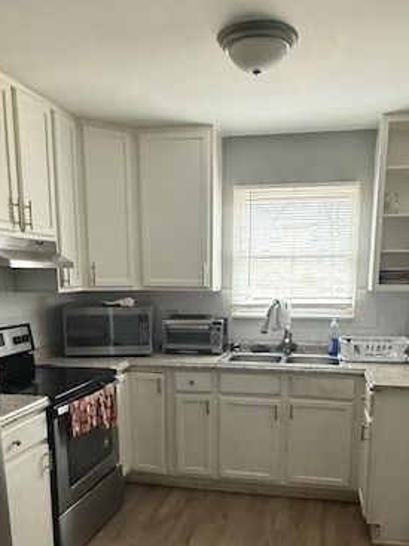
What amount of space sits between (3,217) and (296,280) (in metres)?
2.04

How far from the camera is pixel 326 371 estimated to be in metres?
2.97

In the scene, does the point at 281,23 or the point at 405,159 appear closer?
the point at 281,23

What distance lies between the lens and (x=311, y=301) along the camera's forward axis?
367 cm

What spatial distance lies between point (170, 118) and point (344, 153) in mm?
1233

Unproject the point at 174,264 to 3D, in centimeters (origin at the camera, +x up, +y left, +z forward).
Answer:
(1, 20, 355)

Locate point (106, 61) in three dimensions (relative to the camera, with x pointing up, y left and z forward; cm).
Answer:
(92, 45, 257)

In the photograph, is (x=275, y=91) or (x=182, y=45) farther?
(x=275, y=91)

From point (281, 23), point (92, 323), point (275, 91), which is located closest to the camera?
point (281, 23)

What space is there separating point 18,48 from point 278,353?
2.34 metres

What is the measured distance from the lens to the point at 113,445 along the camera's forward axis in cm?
295

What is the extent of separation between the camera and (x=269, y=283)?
3776 millimetres

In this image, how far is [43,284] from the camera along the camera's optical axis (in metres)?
3.19

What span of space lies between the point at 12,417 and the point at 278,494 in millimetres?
1941

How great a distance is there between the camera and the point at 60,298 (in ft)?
12.2

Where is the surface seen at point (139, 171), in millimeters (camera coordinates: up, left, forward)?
(627, 441, 3618)

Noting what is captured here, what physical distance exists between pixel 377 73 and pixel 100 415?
2.28 m

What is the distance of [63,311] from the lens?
353 centimetres

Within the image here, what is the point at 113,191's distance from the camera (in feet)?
11.6

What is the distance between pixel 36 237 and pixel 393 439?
2.30m

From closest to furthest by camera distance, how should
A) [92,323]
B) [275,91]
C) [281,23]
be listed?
[281,23]
[275,91]
[92,323]

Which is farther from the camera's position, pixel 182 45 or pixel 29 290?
pixel 29 290

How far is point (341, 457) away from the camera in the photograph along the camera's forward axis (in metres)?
2.92
